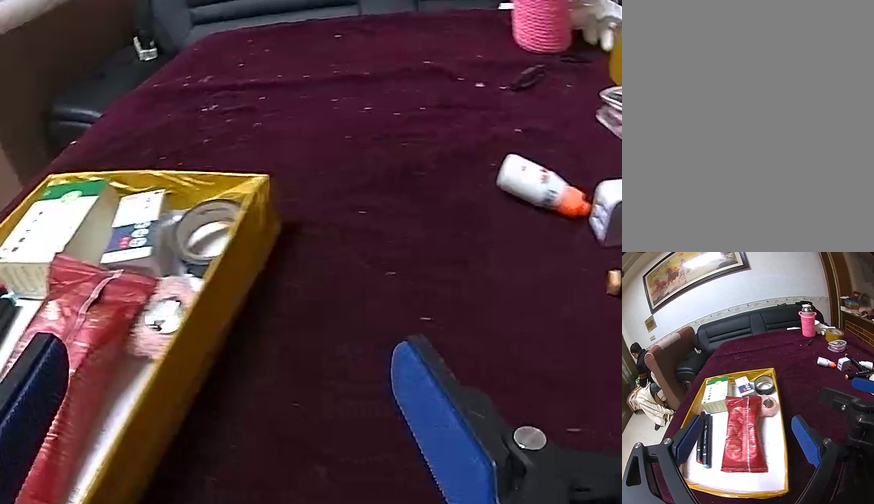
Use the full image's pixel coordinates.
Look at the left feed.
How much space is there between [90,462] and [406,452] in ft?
0.536

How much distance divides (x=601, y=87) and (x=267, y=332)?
434 millimetres

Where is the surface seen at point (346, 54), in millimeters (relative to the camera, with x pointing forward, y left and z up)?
(577, -53, 255)

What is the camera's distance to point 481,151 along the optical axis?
0.375 meters

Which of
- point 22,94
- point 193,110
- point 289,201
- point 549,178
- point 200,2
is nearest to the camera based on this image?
point 549,178

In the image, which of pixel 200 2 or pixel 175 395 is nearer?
pixel 175 395

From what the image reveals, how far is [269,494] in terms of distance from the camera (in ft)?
0.667

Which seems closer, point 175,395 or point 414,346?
point 414,346

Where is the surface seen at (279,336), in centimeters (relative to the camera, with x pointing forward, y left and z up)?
(27.4, 1.7, -5.0)

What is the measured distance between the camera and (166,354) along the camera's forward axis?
0.723ft

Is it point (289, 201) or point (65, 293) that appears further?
point (289, 201)

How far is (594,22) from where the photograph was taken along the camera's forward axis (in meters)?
0.477

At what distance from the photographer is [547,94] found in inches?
16.76

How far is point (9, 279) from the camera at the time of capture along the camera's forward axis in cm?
30.8

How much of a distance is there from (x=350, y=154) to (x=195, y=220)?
0.499ft

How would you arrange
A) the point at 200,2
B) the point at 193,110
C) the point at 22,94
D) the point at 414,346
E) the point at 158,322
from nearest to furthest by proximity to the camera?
the point at 414,346
the point at 158,322
the point at 193,110
the point at 22,94
the point at 200,2

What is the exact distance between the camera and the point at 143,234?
30.6 cm

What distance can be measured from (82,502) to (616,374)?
0.269 m

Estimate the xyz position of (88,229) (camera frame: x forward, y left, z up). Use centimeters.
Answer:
(32.8, 16.7, 1.5)

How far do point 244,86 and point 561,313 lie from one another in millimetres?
455

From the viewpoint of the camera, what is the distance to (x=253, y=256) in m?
0.303

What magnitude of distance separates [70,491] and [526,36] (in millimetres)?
625

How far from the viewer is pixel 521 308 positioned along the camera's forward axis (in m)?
0.258
